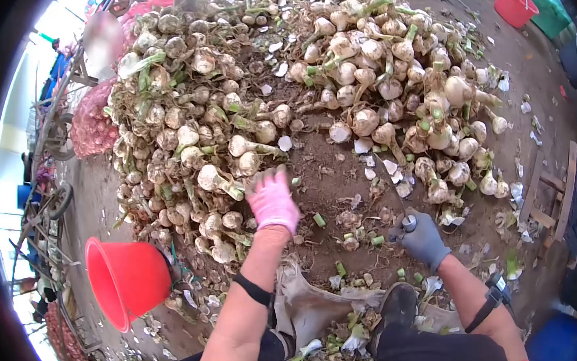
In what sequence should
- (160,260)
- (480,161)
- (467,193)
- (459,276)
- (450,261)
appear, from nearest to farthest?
(459,276)
(450,261)
(480,161)
(467,193)
(160,260)

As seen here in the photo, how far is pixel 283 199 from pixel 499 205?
0.59 meters

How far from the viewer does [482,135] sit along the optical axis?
0.33 metres

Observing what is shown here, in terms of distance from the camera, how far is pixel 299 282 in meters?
0.41

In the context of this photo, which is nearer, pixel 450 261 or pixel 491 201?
pixel 450 261

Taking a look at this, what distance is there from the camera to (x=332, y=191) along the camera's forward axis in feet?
1.58

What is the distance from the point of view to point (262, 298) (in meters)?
0.28

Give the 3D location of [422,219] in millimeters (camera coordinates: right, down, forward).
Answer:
(233, 67, 310)

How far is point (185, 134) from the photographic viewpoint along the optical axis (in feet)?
1.38

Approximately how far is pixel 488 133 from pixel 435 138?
27.1 cm

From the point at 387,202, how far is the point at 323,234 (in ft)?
0.55

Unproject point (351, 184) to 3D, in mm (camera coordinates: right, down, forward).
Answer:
(144, 9, 469)

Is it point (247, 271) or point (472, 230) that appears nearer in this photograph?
point (247, 271)

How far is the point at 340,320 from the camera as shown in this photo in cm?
42.8

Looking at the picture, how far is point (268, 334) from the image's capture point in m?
0.41

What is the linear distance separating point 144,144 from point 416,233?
70.3 centimetres

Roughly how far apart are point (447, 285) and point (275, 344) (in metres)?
0.41

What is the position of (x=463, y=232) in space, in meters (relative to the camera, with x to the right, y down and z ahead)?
(0.442, 0.130, 0.383)

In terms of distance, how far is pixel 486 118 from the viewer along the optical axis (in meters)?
0.38

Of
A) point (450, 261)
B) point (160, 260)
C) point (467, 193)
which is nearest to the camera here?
point (450, 261)

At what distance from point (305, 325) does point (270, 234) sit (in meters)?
0.30

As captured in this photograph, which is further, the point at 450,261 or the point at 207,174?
the point at 207,174

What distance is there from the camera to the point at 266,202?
0.38m
